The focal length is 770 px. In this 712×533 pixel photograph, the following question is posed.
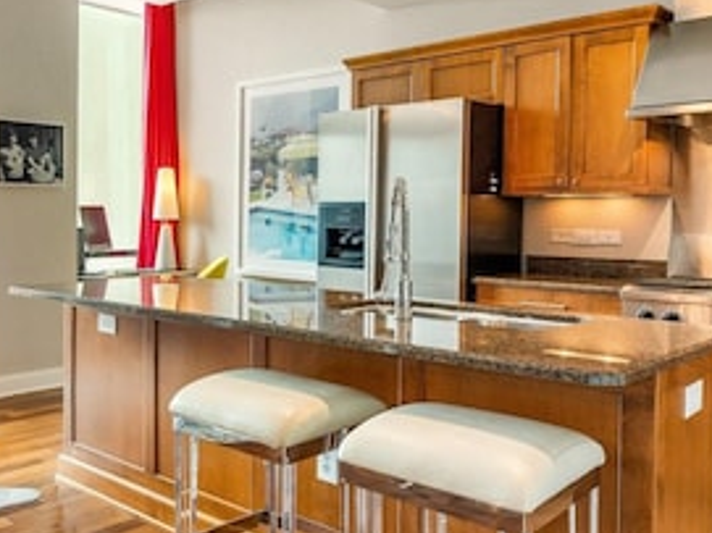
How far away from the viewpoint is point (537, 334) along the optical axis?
2.24 metres

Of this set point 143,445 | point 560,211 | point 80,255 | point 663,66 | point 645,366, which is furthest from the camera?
point 80,255

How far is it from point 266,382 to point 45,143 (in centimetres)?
355

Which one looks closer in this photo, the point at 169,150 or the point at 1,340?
the point at 1,340

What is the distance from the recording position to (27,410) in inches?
182

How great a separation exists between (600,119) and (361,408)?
103 inches

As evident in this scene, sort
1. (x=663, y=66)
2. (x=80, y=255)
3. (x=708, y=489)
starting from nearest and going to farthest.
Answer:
(x=708, y=489), (x=663, y=66), (x=80, y=255)

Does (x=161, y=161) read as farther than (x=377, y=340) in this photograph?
Yes

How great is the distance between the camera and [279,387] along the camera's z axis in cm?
224

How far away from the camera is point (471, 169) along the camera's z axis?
4454 millimetres

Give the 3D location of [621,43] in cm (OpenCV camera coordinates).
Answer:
(128, -113, 423)

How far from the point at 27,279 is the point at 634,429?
4204mm

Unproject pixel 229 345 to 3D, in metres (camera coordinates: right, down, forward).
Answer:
(-0.47, 0.29, 2.84)

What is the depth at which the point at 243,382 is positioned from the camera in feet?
7.46

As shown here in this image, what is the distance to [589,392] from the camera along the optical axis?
216cm

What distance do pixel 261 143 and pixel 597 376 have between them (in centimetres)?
469

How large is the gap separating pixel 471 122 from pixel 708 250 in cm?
130

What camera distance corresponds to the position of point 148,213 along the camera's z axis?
6.50m

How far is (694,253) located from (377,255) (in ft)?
5.25

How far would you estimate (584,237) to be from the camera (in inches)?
187

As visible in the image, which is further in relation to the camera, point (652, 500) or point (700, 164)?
point (700, 164)

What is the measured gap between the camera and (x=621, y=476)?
2107 millimetres

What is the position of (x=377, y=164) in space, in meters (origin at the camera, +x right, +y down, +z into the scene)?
(0.10, -0.61, 4.72)
